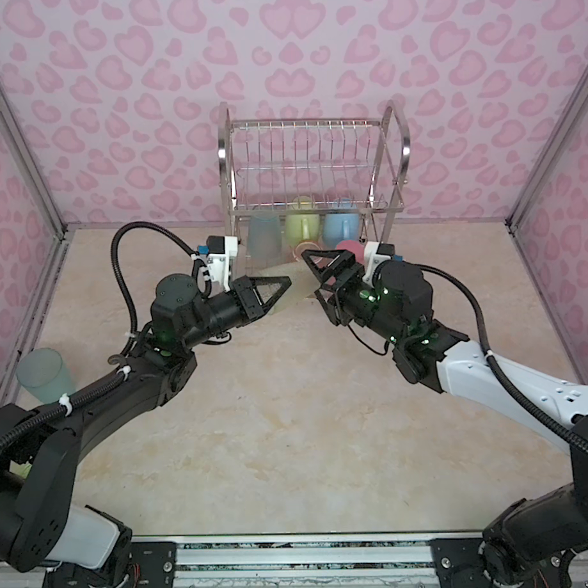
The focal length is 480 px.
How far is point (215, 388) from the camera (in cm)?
94.7
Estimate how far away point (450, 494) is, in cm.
82.7
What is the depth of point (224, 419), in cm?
91.1
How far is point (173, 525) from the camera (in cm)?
80.1
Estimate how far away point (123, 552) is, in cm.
65.9
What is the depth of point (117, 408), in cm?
54.3
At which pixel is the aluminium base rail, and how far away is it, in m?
(215, 567), 0.759 m
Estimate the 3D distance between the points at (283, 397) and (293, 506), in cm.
19.5
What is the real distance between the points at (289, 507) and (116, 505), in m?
0.294
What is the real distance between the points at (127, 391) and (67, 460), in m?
0.128
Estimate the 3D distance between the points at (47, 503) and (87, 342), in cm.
61.6
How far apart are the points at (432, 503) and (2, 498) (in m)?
0.673
